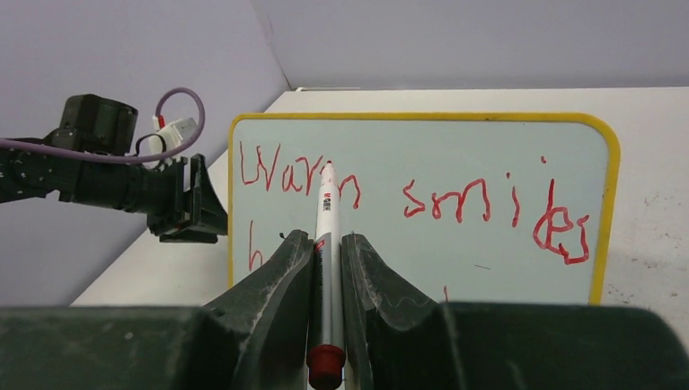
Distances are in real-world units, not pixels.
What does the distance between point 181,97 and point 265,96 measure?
0.23 meters

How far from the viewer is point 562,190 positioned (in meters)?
0.24

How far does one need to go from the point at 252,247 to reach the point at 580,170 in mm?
305

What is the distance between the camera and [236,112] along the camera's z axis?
35.82 inches

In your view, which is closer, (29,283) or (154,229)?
(154,229)

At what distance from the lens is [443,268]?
0.940ft

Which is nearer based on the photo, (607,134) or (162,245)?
(607,134)

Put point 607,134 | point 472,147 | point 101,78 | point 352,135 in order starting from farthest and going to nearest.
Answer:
point 101,78, point 352,135, point 472,147, point 607,134

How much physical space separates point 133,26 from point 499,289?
2.457 ft

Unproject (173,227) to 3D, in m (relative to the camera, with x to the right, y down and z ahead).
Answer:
(-0.214, 0.041, 0.483)

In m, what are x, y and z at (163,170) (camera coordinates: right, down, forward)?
(-0.228, -0.031, 0.482)

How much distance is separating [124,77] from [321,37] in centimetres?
40.5

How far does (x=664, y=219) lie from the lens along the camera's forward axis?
1.385ft

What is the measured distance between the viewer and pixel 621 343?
1.23 inches

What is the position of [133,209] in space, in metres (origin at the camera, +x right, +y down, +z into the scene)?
(-0.248, 0.017, 0.449)

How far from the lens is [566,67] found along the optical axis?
0.63 metres

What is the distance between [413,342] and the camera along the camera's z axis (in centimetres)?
4.1

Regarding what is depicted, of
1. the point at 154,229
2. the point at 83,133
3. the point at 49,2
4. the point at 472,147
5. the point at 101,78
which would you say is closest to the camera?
the point at 472,147

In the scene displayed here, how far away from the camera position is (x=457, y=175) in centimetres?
27.5

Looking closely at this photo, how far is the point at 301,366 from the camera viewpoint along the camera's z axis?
0.288 feet

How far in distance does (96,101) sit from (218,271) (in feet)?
0.96

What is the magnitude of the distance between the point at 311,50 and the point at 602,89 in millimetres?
581

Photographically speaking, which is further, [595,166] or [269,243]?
[269,243]
